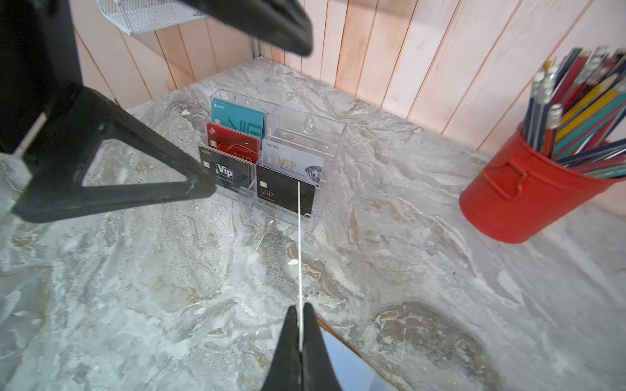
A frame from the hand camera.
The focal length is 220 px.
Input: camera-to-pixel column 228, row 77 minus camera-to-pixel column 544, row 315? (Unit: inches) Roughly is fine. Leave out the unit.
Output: 13
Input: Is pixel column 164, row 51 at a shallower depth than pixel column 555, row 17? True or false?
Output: false
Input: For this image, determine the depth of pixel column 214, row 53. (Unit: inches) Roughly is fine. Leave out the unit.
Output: 24
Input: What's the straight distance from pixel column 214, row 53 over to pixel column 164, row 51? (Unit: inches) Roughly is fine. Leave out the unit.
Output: 5
